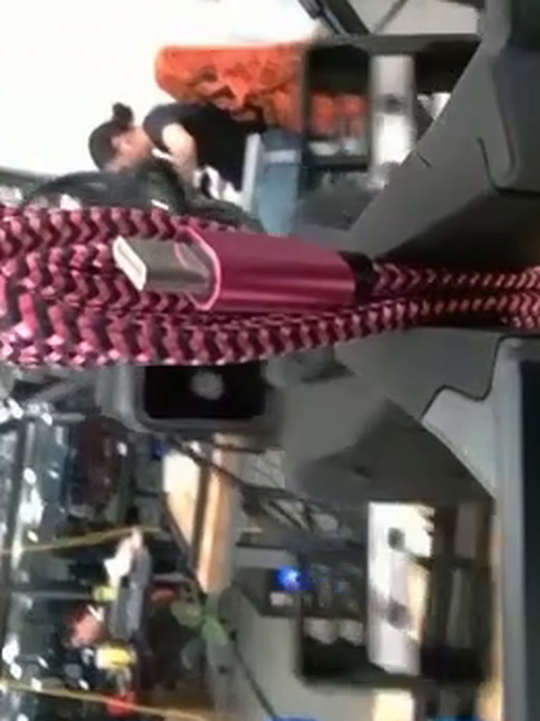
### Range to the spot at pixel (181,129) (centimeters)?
about 216.6 cm

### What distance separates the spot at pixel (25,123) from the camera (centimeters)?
about 383.2 cm

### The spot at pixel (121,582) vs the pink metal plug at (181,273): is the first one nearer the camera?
no

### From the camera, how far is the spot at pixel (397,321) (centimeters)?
about 8.3 cm

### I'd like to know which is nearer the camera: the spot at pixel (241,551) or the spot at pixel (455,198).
the spot at pixel (455,198)

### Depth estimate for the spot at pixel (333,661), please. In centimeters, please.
about 17.7 cm

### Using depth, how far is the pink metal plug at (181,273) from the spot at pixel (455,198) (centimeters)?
about 3.0 cm

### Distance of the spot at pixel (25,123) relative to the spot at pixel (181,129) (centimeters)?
about 209.9 cm

